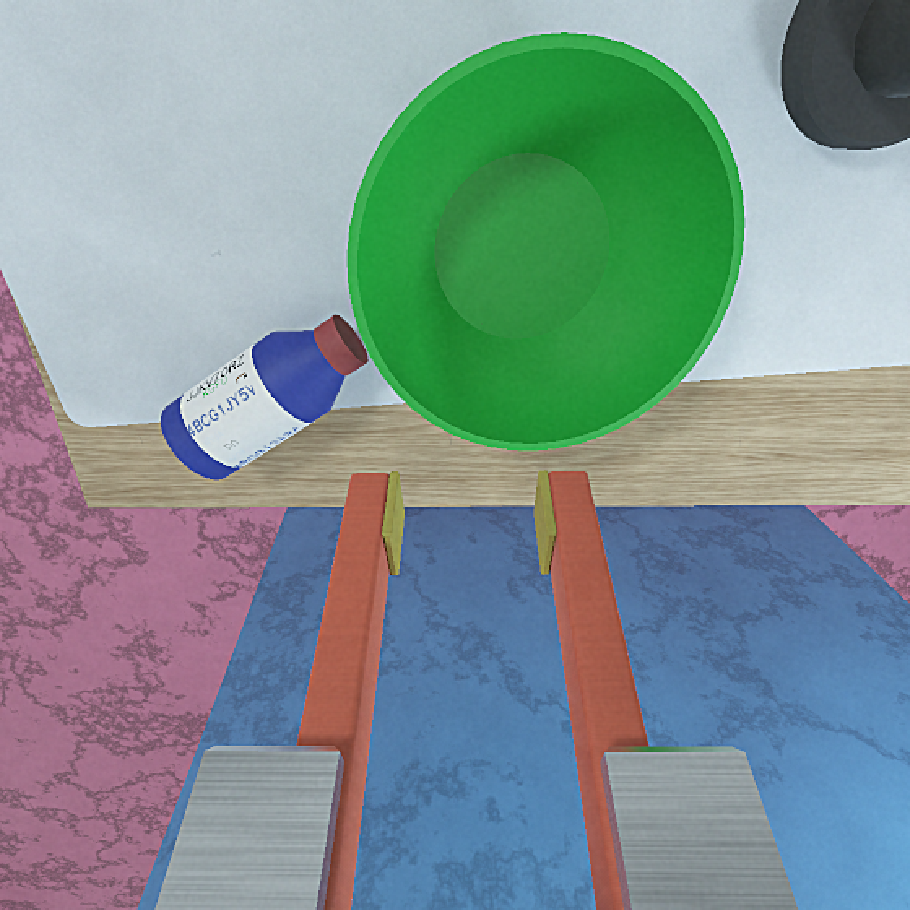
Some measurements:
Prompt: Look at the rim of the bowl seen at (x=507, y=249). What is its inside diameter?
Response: About 6.4 in

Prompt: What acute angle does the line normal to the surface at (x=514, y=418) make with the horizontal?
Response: About 20°

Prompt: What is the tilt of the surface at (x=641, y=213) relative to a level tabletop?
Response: About 53°

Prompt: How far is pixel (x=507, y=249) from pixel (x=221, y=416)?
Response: About 6.9 in

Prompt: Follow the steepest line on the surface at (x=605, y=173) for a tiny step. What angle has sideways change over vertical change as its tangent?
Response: About 40°

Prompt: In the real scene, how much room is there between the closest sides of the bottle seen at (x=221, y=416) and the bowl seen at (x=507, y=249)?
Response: About 0.9 in

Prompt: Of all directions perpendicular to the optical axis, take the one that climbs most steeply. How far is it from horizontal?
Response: About 30°

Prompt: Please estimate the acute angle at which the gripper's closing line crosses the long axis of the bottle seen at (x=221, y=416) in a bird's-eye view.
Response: About 31°

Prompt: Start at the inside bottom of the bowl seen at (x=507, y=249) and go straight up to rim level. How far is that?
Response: About 2.6 in

